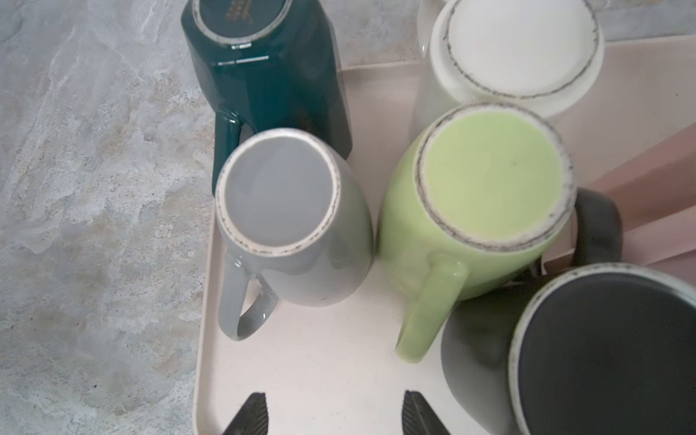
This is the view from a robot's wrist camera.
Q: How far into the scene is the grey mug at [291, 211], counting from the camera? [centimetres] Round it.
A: 13 cm
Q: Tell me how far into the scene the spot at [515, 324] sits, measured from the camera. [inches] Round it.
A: 4 in
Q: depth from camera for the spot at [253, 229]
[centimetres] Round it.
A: 12 cm
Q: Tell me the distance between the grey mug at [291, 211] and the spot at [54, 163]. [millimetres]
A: 301 mm
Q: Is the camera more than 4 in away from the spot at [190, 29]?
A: yes
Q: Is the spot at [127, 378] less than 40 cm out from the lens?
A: yes
